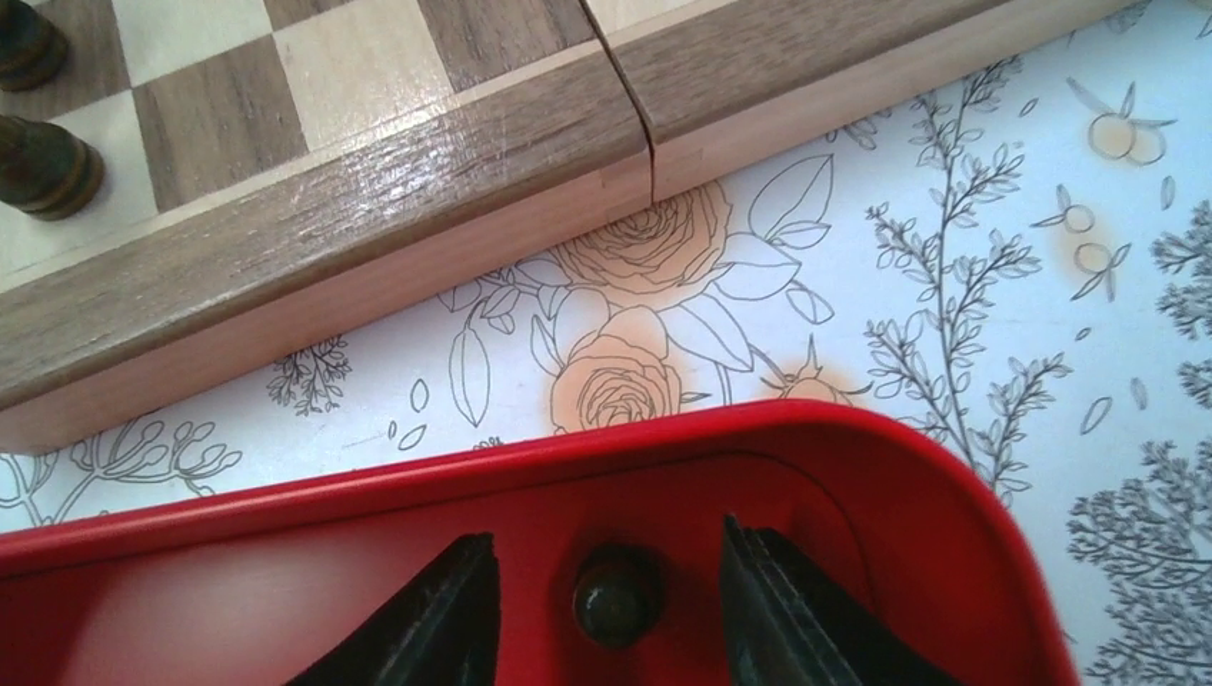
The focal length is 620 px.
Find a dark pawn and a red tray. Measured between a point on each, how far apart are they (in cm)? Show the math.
Dark pawn: at (52, 167), depth: about 10.8 cm
Red tray: at (199, 592), depth: about 11.5 cm
Gap across the image: about 8.1 cm
Depth gap = 11.5 - 10.8 = 0.7 cm
Distance = sqrt(gap across the image^2 + depth gap^2) = sqrt(8.1^2 + 0.7^2) = 8.1 cm
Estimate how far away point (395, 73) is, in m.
0.12
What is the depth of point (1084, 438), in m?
0.12
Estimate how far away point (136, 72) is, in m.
0.12
